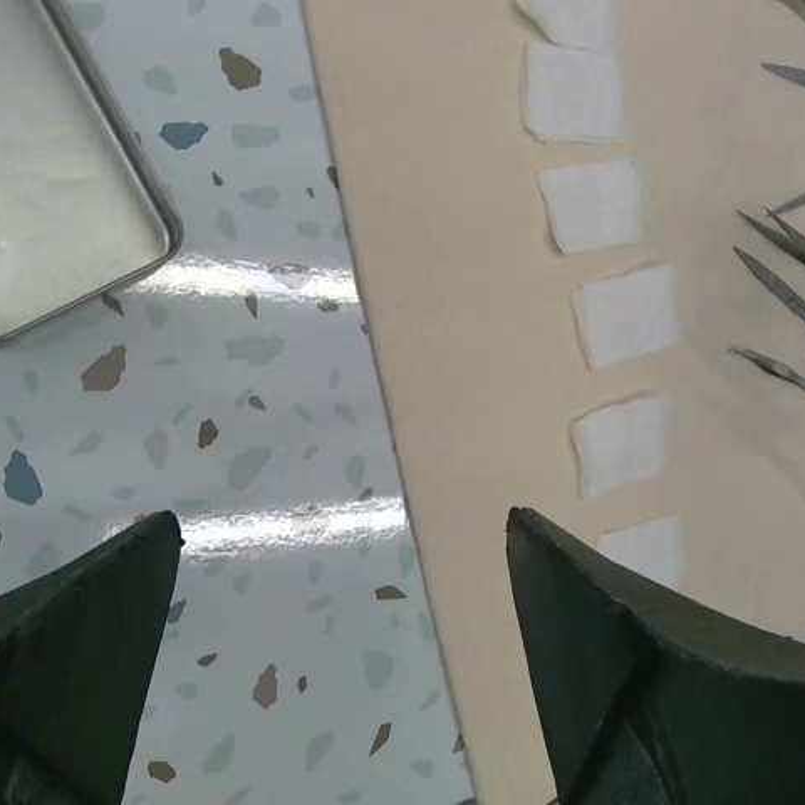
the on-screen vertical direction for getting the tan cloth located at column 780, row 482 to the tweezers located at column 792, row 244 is up
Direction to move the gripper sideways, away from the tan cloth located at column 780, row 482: left.
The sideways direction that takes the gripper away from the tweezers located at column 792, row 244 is left.
